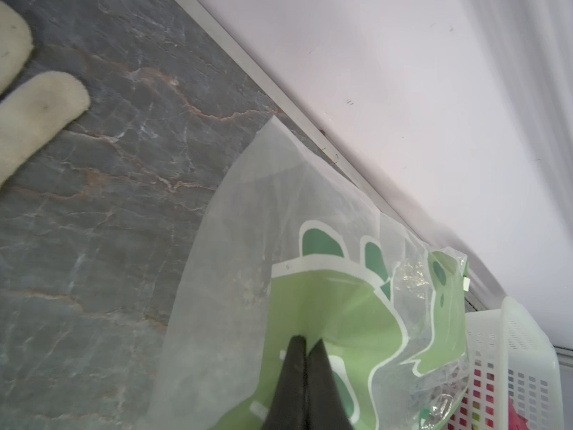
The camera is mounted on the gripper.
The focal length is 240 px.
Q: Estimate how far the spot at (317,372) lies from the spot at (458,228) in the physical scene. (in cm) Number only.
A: 39.7
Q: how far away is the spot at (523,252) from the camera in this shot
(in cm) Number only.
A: 35.2
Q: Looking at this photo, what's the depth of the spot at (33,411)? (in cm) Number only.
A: 14.3
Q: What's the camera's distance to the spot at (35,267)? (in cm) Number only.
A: 15.1
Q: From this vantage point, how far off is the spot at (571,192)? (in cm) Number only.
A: 24.6
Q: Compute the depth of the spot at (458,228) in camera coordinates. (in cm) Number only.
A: 36.9
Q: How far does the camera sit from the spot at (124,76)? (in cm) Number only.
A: 18.6
